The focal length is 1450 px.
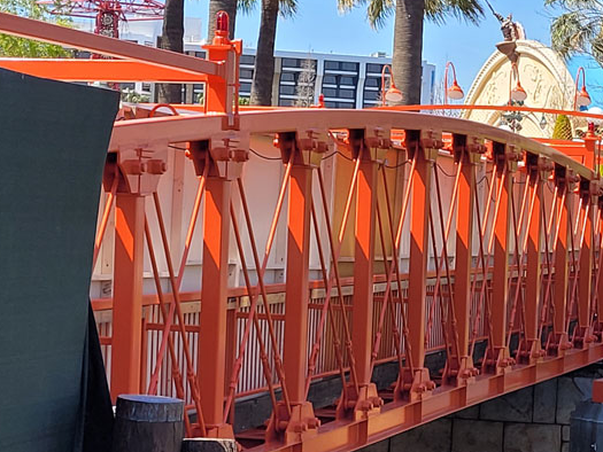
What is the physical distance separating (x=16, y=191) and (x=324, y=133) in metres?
4.67

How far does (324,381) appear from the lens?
13.1 metres

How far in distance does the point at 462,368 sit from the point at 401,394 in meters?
1.14

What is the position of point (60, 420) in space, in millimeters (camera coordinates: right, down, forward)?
(-983, 796, 5972)

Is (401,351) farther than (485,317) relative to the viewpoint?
No

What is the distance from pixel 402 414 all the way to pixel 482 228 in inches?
127

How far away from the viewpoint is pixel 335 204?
15.1 m

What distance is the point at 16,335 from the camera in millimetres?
5700

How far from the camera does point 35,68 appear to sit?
8.72 m

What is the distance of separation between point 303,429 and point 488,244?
254 inches

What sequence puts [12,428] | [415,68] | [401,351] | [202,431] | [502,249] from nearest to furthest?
[12,428], [202,431], [401,351], [502,249], [415,68]

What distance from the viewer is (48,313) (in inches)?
232

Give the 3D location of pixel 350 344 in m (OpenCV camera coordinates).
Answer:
(0.39, 0.95, 11.53)

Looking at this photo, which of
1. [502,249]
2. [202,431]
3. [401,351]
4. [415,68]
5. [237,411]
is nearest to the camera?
[202,431]

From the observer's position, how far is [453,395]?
1379 cm

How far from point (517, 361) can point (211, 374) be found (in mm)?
8288

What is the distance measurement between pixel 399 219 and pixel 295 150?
4.23m

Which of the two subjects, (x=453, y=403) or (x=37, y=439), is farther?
(x=453, y=403)

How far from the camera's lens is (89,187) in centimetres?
614

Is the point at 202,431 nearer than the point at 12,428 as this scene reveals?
No

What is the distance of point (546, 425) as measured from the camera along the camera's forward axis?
22.4 metres

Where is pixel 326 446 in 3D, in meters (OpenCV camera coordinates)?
(0.19, 1.65, 10.76)

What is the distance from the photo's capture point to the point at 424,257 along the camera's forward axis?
1274 cm
